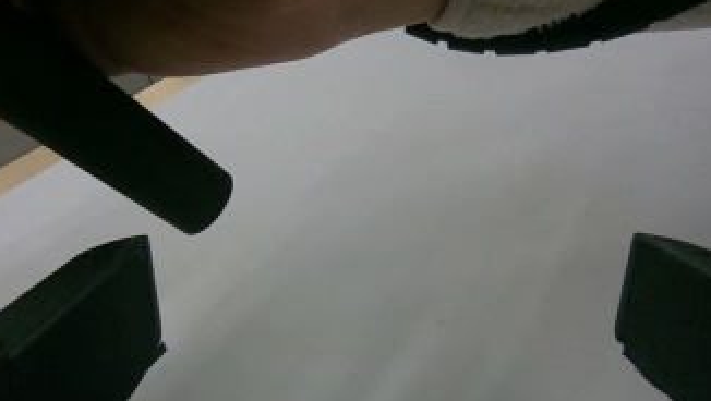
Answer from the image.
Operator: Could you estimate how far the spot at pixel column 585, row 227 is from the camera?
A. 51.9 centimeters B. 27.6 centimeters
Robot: B.
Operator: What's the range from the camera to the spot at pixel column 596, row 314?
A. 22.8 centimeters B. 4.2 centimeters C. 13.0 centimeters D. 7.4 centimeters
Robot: A.
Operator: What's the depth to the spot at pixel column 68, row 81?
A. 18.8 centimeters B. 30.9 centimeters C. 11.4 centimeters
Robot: C.
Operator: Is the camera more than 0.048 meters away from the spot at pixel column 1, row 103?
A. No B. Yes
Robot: B.
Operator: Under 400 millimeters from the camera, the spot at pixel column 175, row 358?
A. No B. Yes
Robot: B.
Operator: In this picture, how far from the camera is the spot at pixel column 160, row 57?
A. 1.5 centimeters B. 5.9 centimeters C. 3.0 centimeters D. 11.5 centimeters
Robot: D.
